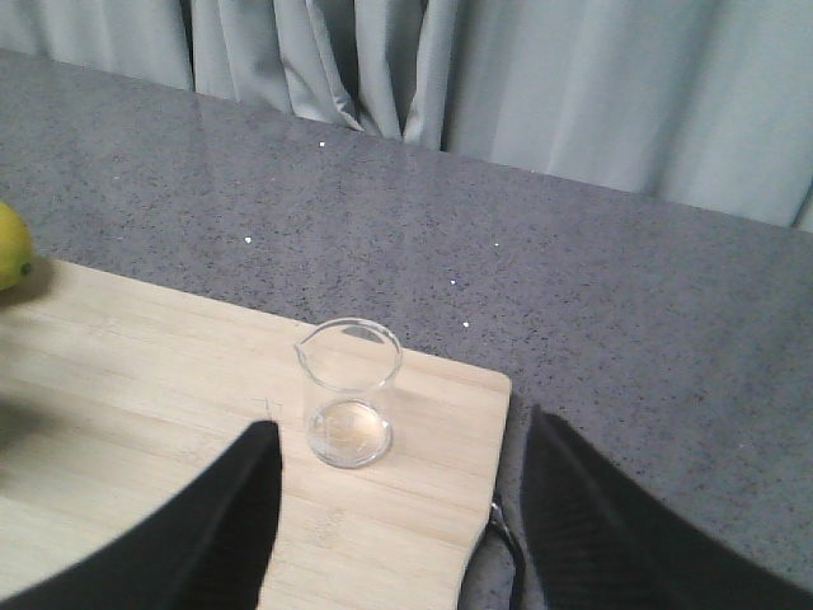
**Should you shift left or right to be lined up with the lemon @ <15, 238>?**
left

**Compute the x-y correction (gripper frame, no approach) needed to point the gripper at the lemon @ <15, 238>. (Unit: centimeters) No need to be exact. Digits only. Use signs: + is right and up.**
(-23, -3)

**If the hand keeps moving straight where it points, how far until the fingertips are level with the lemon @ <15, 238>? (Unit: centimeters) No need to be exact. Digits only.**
26

